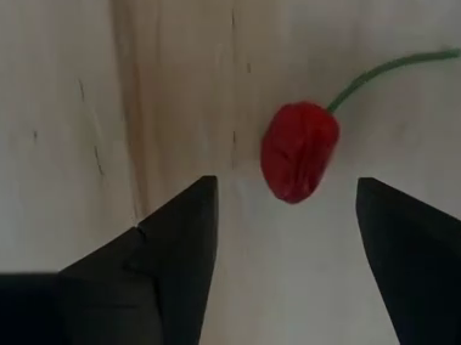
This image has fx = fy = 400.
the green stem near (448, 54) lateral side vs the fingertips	right
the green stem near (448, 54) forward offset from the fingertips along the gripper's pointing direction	2.2 cm
